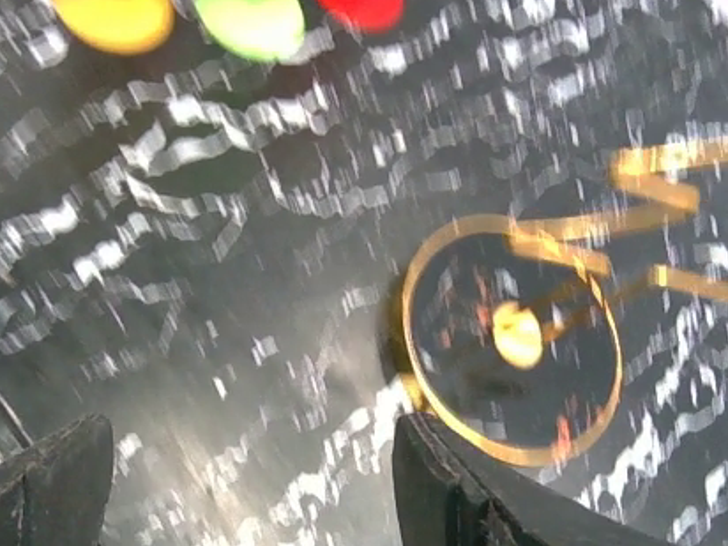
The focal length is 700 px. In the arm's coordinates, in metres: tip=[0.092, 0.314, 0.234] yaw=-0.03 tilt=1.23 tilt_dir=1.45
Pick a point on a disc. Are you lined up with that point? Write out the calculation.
Disc: at (110, 0)
Spot straight below the gripper: (154, 523)
Offset right in the picture: about -0.047 m
Offset up in the picture: about 0.321 m
Picture right, in the arm's axes = (cos(yaw), sin(yaw)) = (cos(-0.03), sin(-0.03)) = (1.000, -0.030)
Picture up, in the arm's axes = (-sin(yaw), cos(yaw)) = (0.030, 1.000)
Move = offset right * picture right + offset up * picture up = -0.047 * (1.000, -0.030) + 0.321 * (0.030, 1.000) = (-0.037, 0.322) m
Target = tip + move = (0.092, 0.314) + (-0.037, 0.322) = (0.055, 0.636) m
Length of the move = sqrt((-0.037)^2 + 0.322^2) = 0.324 m
Lined up (within 0.02 m)? 0.324 >= 0.02, so no
